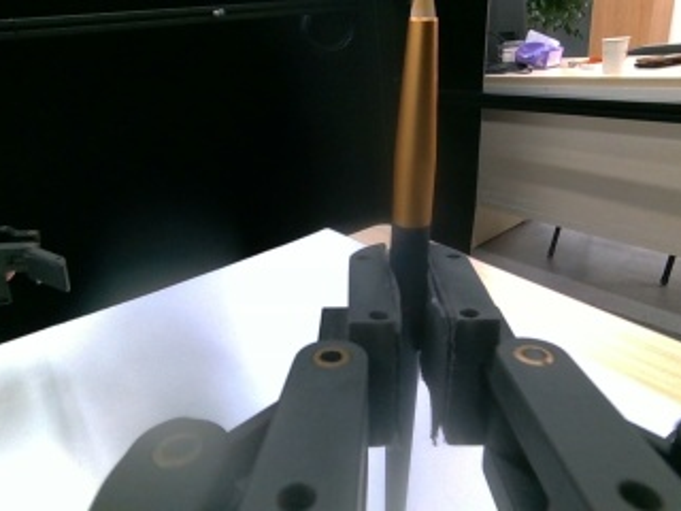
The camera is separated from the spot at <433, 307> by 0.085 meters.
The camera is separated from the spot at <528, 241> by 1.995 meters.
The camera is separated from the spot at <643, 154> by 1.245 meters.
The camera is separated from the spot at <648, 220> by 1.293 meters.
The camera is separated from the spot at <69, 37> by 1.040 meters.
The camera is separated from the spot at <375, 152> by 1.654 meters.
